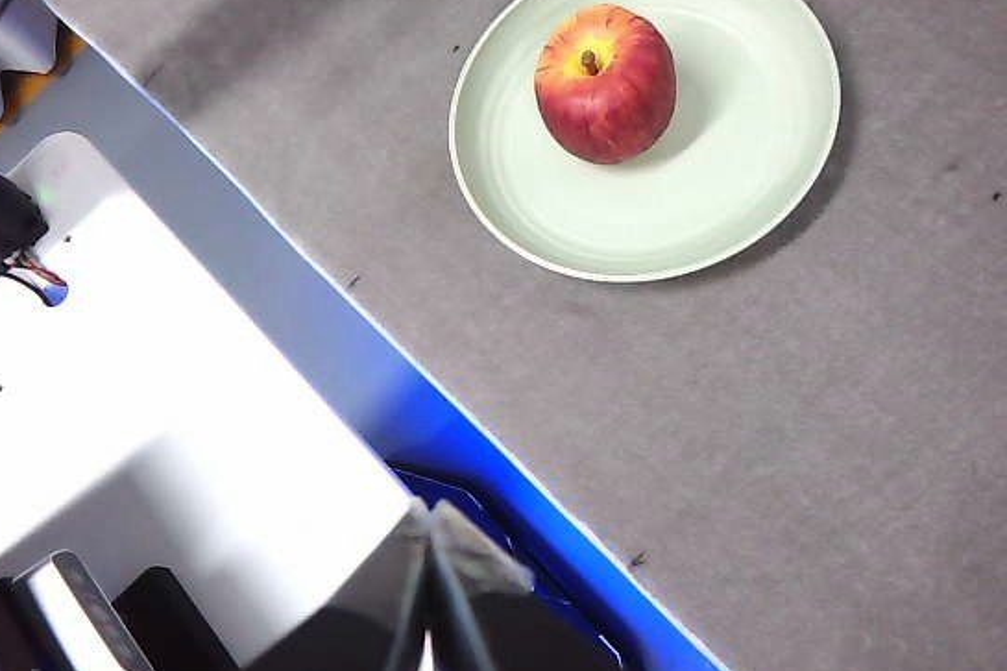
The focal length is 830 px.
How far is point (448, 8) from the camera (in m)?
0.521
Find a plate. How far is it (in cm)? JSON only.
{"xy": [741, 150], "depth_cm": 44.1}
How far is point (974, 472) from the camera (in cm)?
37.4
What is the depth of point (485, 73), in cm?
49.7
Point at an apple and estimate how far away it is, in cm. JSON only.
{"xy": [606, 65], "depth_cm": 39.7}
